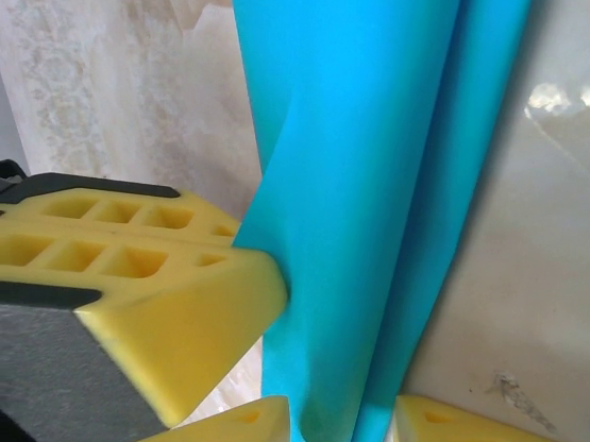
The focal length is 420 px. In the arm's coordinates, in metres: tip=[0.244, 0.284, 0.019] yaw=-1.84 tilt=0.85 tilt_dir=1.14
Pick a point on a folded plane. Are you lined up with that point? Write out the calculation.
Folded plane: at (351, 157)
Going straight down, the gripper lands at: (343, 415)
Offset right in the image ≈ 0.007 m
Offset up in the image ≈ 0.057 m
Image right, in the arm's axes = (cos(yaw), sin(yaw)) = (cos(-1.84), sin(-1.84)) = (-0.266, -0.964)
Image up, in the arm's axes = (-sin(yaw), cos(yaw)) = (0.964, -0.266)
Move = offset right × image right + offset up × image up = 0.007 × (-0.266, -0.964) + 0.057 × (0.964, -0.266) = (0.053, -0.022) m
New position = tip + move = (0.244, 0.284) + (0.053, -0.022) = (0.297, 0.262) m
Distance to move = √(0.053² + (-0.022)²) = 0.057 m
Lined up (within 0.02 m)? 0.057 ≥ 0.02, so no
